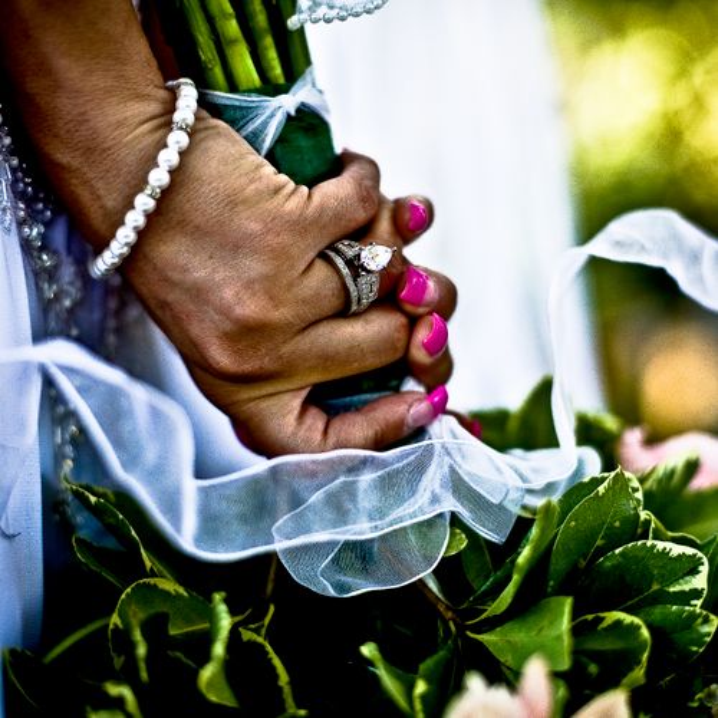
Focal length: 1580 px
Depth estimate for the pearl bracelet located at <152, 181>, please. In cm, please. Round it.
It's about 45cm away.

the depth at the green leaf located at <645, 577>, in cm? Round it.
Depth: 42cm.

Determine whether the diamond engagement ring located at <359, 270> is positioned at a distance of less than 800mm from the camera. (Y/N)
Y

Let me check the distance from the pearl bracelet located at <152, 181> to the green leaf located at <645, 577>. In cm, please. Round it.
Close to 17cm.

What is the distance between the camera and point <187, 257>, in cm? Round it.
Point <187, 257> sits about 46cm away.

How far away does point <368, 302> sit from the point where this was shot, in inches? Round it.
About 19in.

